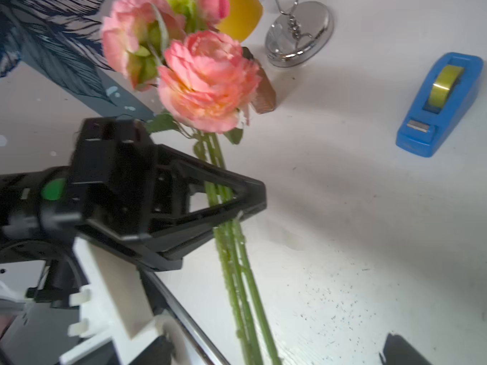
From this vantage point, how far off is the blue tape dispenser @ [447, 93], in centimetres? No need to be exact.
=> About 29 cm.
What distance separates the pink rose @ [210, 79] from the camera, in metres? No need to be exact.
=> About 0.16 m.
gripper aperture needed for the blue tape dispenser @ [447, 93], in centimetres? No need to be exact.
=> About 6 cm.
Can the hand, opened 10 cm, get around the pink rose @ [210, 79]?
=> Yep.
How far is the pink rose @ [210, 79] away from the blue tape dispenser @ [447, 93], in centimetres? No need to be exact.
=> About 29 cm.
